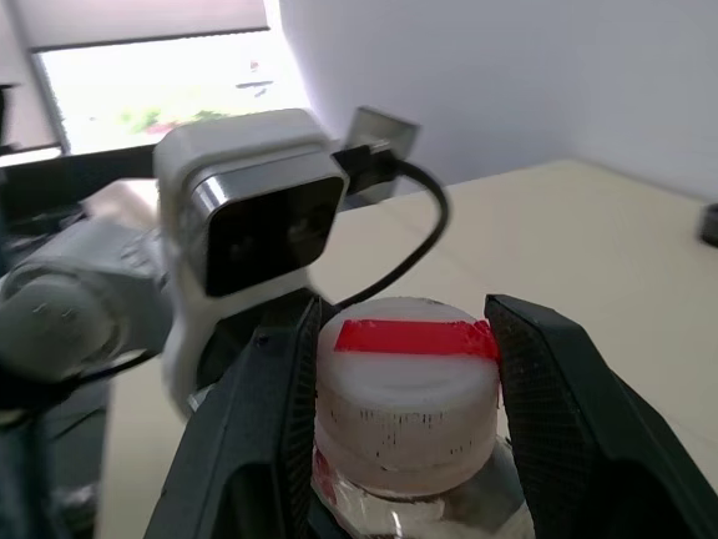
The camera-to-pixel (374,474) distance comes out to 96 mm.
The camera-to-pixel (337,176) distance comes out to 138 mm.
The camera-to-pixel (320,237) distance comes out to 155 mm.
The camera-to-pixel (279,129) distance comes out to 139 mm.
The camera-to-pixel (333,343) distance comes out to 96 mm.
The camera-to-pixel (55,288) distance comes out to 218 mm.
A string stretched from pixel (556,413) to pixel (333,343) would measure 43 mm.
